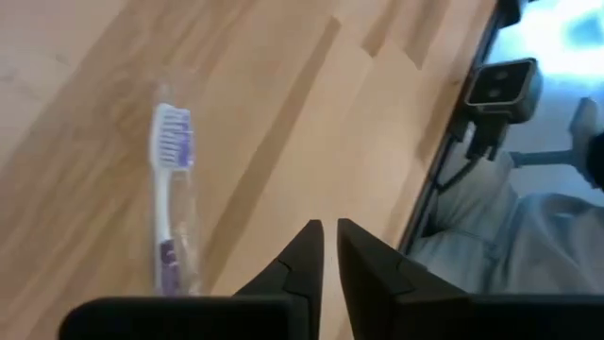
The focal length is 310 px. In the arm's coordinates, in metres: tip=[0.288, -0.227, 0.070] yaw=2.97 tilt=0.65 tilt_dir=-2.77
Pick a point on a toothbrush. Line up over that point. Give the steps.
Toothbrush: pixel (171, 143)
Where the gripper would land: (246, 202)
Error right in the picture ≈ -0.042 m
Error up in the picture ≈ 0.032 m
Picture right, in the arm's axes = (cos(yaw), sin(yaw)) = (cos(2.97), sin(2.97)) = (-0.985, 0.171)
Picture up, in the arm's axes = (-sin(yaw), cos(yaw)) = (-0.171, -0.985)
Move = error right × picture right + error up × picture up = -0.042 × (-0.985, 0.171) + 0.032 × (-0.171, -0.985) = (0.036, -0.039) m
Target = tip + move = (0.288, -0.227) + (0.036, -0.039) = (0.324, -0.266) m
Distance to move = √(0.036² + (-0.039)²) = 0.053 m
Lined up to begin with (within 0.02 m)? 0.053 ≥ 0.02, so no
